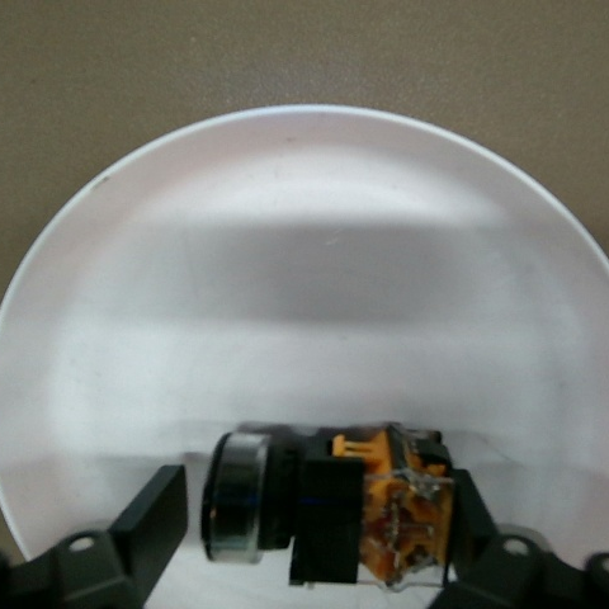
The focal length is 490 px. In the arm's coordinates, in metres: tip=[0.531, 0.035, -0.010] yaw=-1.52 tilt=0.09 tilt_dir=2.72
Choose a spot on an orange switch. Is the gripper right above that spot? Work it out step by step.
Orange switch: pixel (330, 514)
Spot straight below the gripper: (319, 485)
Gap right in the picture ≈ 0.007 m
Gap up in the picture ≈ 0.012 m (as if seen from straight overhead; perspective puts the point's pixel below the landing spot)
Picture right, in the arm's axes = (cos(yaw), sin(yaw)) = (cos(-1.52), sin(-1.52)) = (0.051, -0.999)
Picture up, in the arm's axes = (-sin(yaw), cos(yaw)) = (0.999, 0.051)
Move = gap right * picture right + gap up * picture up = 0.007 * (0.051, -0.999) + 0.012 * (0.999, 0.051) = (0.012, -0.006) m
Goal = tip + move = (0.531, 0.035) + (0.012, -0.006) = (0.543, 0.029) m
Length of the move = sqrt(0.012^2 + (-0.006)^2) = 0.013 m
Lined up (within 0.02 m)? 0.013 < 0.02, so yes
